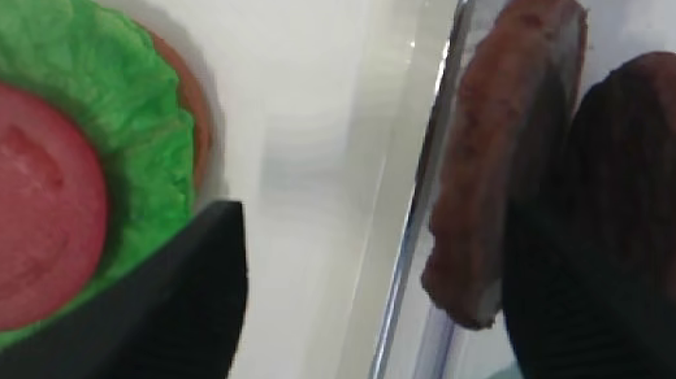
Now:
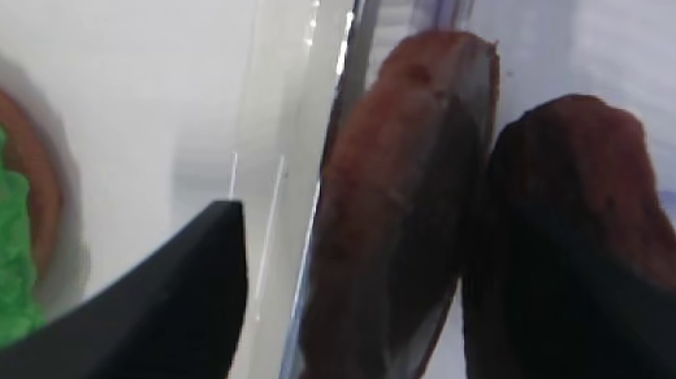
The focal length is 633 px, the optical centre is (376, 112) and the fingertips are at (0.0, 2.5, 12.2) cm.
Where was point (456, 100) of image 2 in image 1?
[558, 48]
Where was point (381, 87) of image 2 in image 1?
[500, 30]
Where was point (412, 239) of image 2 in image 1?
[524, 151]
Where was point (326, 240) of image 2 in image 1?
[459, 144]
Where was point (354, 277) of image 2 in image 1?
[480, 172]
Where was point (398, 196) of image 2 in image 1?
[519, 108]
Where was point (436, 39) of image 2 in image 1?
out of view
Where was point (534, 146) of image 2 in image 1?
[620, 95]
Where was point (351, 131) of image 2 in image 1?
[477, 62]
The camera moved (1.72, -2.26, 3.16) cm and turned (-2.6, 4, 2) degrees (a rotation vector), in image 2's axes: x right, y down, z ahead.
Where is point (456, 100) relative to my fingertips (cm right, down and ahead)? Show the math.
Match in image 1: (558, 48)
Lens distortion: small
With the camera's turn undone = (558, 48) rotated by (2.6, -4, -2) degrees = (509, 15)
Shift in y = 15 - 100 = -85 px
Pixels from centre = 15 - 112 = -97 px
Depth = (focal length * move down - pixels from centre * move ahead) / shift = (633 * (-2.26) - (-97) * 3.16) / (-85) = (-1430.58 - (-306.52)) / (-85) = -1124.06 / (-85) = 13.2 cm
Right of the camera = (x - centre x) * depth / focal length = (456 - 376) * 13.2 / 633 = 1.7 cm
Down from the camera = (y - centre y) * depth / focal length = (100 - 112) * 13.2 / 633 = -0.3 cm
Offset = (right, down, depth) - fingertips = (1.7, -0.3, 13.2) - (0.0, 2.5, 12.2) = (1.7, -2.8, 1.0) cm
Between the fingers? no
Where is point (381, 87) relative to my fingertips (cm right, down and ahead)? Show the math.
Match in image 1: (500, 30)
Lens distortion: small
With the camera's turn undone = (500, 30) rotated by (2.6, -4, -2) degrees = (452, -2)
Shift in y = -2 - 87 = -89 px
Pixels from centre = -2 - 112 = -114 px
Depth = (focal length * move down - pixels from centre * move ahead) / shift = (633 * (-2.26) - (-114) * 3.16) / (-89) = (-1430.58 - (-360.24)) / (-89) = -1070.34 / (-89) = 12.0 cm
Right of the camera = (x - centre x) * depth / focal length = (381 - 376) * 12.0 / 633 = 0.1 cm
Down from the camera = (y - centre y) * depth / focal length = (87 - 112) * 12.0 / 633 = -0.5 cm
Offset = (right, down, depth) - fingertips = (0.1, -0.5, 12.0) - (0.0, 2.5, 12.2) = (0.1, -3.0, -0.2) cm
Between the fingers? no
